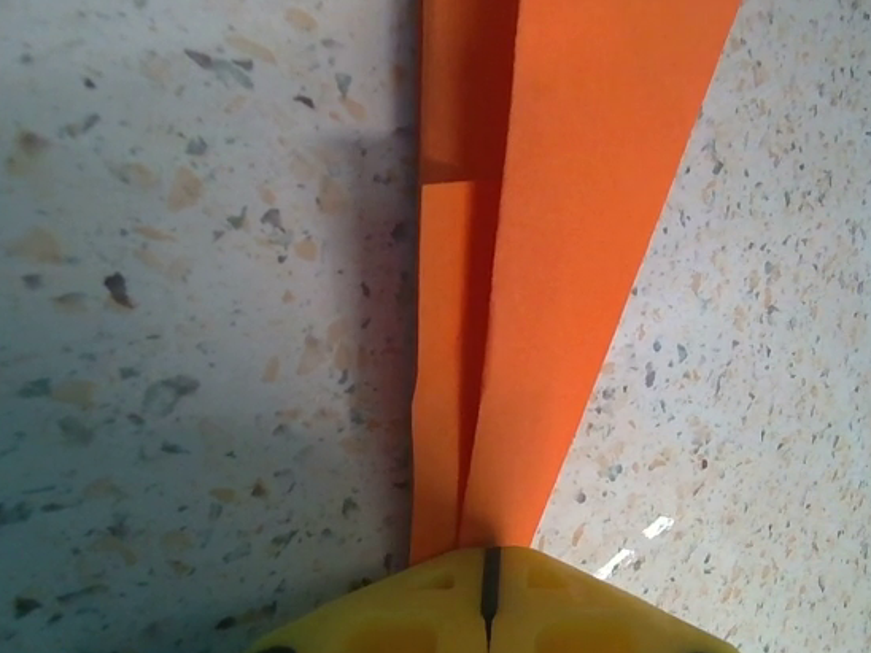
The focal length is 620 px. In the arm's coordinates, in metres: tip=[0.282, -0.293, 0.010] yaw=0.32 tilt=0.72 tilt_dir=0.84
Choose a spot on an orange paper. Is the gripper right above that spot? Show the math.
Orange paper: pixel (565, 81)
Going straight down, the gripper lands at: (477, 574)
Gap right in the picture ≈ 0.010 m
Gap up in the picture ≈ 0.072 m
Picture right, in the arm's axes = (cos(yaw), sin(yaw)) = (cos(0.32), sin(0.32)) = (0.949, 0.315)
Picture up, in the arm's axes = (-sin(yaw), cos(yaw)) = (-0.315, 0.949)
Move = gap right × picture right + gap up × picture up = 0.010 × (0.949, 0.315) + 0.072 × (-0.315, 0.949) = (-0.013, 0.071) m
Goal = tip + move = (0.282, -0.293) + (-0.013, 0.071) = (0.269, -0.222) m
Length of the move = √((-0.013)² + 0.071²) = 0.072 m
Lined up (within 0.02 m)? 0.072 ≥ 0.02, so no
